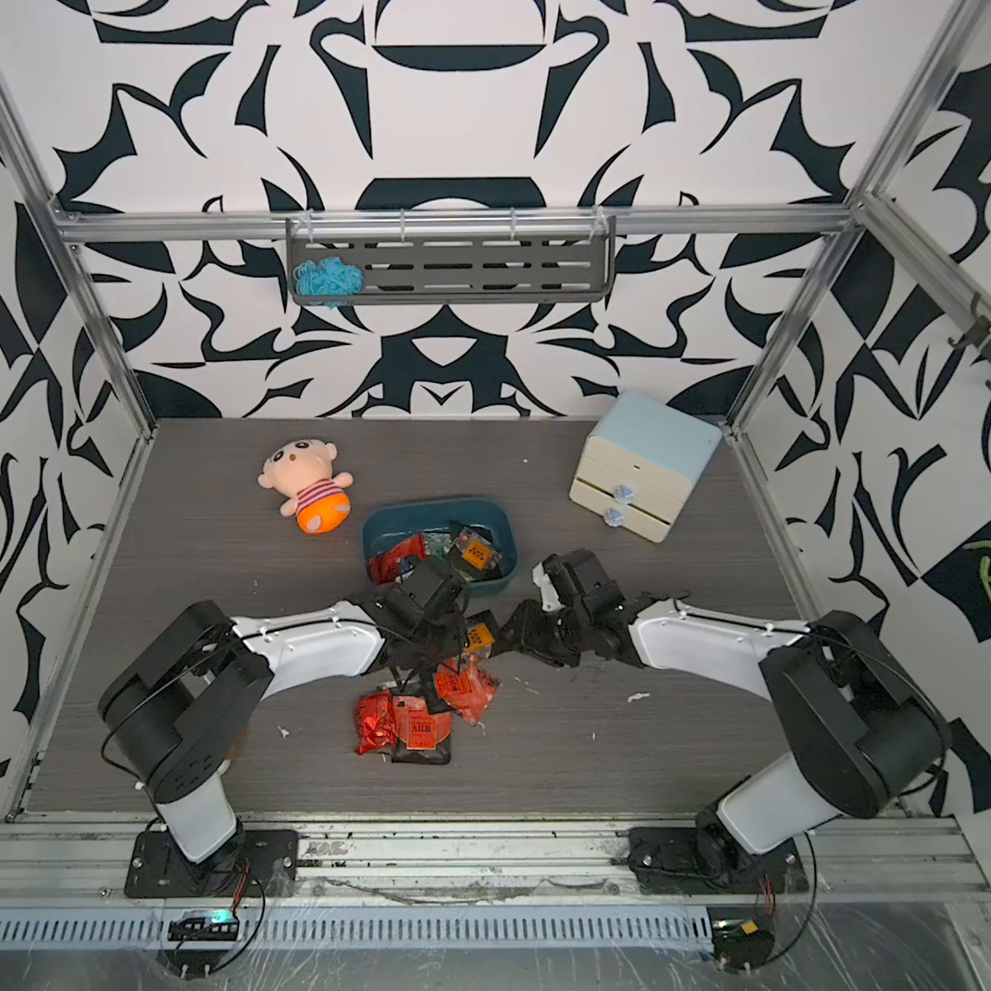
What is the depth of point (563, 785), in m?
0.816
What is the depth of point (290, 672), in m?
0.522
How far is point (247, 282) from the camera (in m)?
1.029
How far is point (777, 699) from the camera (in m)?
0.484
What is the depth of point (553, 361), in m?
1.159
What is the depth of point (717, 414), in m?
1.267
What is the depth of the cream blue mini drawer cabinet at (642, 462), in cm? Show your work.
True size ≈ 20.6 cm
Edges: (611, 518), (674, 406)
Size in pixels = √((674 - 611)² + (518 - 406)²) = 129 px
Focal length ≈ 630 px
Distance = focal length × true size / size in pixels = 630 × 20.6 / 129 = 100.6 cm
